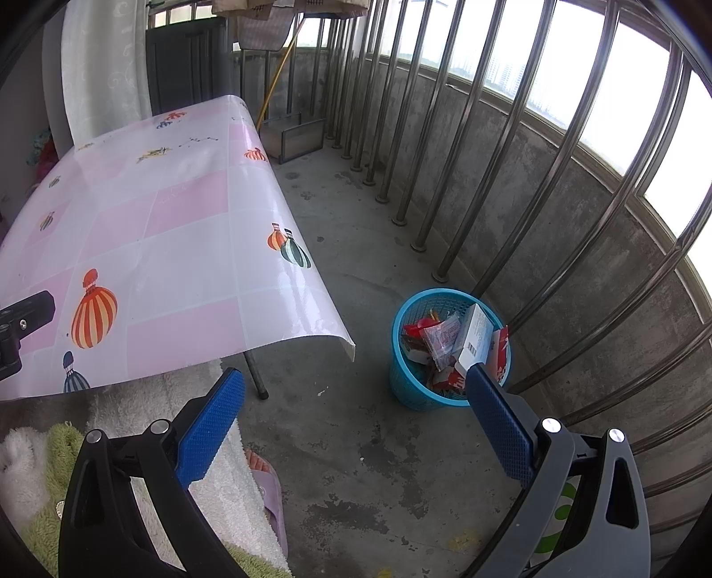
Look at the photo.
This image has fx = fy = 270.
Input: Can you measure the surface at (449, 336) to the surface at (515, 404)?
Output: Approximately 41.3cm
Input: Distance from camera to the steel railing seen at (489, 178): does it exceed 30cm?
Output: Yes
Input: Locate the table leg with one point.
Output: (256, 376)
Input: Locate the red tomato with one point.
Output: The camera can't see the red tomato from here.
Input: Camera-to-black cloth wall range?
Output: I can't spot any black cloth wall.
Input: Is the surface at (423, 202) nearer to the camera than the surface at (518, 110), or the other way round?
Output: The surface at (518, 110)
